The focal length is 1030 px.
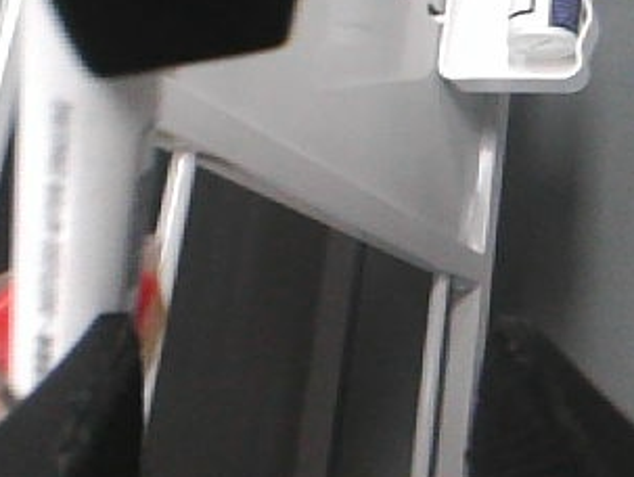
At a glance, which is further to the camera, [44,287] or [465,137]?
[465,137]

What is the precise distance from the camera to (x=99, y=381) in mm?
96

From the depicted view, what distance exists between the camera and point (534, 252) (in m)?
1.06

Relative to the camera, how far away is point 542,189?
106.9cm

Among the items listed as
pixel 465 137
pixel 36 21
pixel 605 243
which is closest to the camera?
pixel 36 21

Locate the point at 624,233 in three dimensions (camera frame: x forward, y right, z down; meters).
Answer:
(1.019, 0.300, -0.006)

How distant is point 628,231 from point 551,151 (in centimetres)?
11.5

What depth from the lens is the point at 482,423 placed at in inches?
4.54

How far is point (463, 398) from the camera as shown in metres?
0.64

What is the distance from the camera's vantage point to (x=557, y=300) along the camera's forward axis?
103.8 centimetres

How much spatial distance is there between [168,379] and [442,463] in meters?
0.26

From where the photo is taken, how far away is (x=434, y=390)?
0.61 meters

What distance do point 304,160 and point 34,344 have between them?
339mm

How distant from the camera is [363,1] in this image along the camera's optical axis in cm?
52.1

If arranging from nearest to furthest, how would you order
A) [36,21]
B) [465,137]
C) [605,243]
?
1. [36,21]
2. [465,137]
3. [605,243]

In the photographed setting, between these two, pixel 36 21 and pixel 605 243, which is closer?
pixel 36 21

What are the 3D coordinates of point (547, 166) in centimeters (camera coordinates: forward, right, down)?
(107.2, 23.9, -7.5)

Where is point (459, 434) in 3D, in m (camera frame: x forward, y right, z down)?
(0.633, 0.084, 0.114)

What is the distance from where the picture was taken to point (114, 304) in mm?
123

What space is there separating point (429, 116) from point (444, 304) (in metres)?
0.11

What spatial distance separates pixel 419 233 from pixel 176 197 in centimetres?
21.9

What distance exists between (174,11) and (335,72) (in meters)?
0.41
